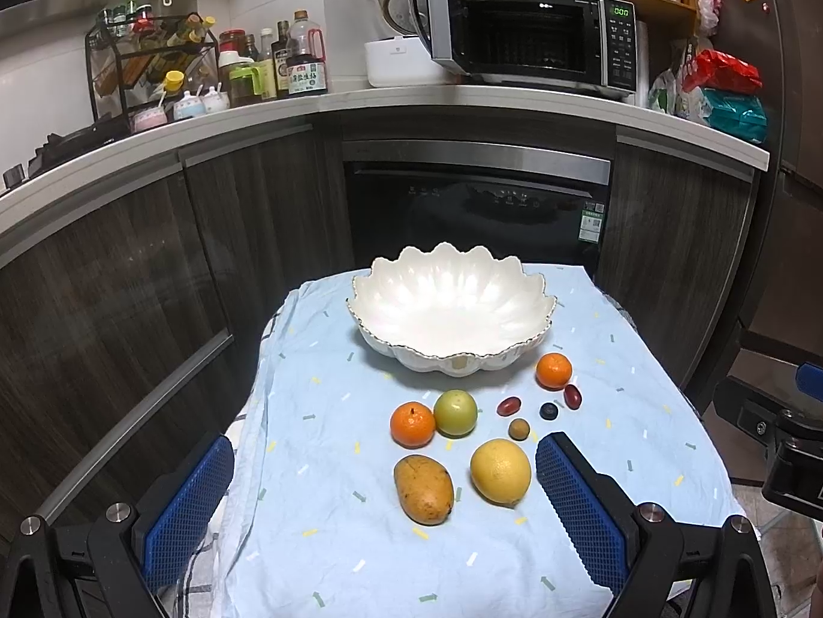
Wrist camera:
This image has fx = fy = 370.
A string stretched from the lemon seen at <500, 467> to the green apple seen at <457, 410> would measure 8.6 cm.
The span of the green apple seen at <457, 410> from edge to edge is 4.6 cm.
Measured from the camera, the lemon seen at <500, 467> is 28.9 cm away.
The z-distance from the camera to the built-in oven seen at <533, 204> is 66.3 cm.
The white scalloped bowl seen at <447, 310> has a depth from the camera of 56.3 cm.
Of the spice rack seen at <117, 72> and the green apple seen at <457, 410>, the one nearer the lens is the green apple.
